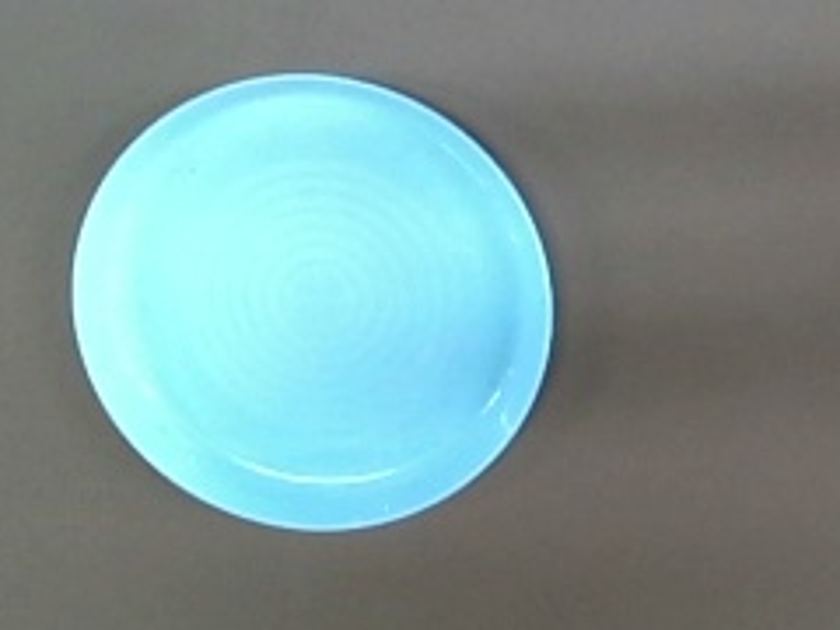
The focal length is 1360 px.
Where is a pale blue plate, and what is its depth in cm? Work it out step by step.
Position in the image: (313, 302)
Edge pixels: (71, 302), (554, 302)
Size in the image = 554 − 71 = 483 px
True size ≈ 18.9 cm
Distance from the camera = focal length × true size / size in the image = 1360 × 18.9 / 483 = 53.2 cm
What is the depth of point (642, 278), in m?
0.545
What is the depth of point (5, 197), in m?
0.532
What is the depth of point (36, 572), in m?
0.575
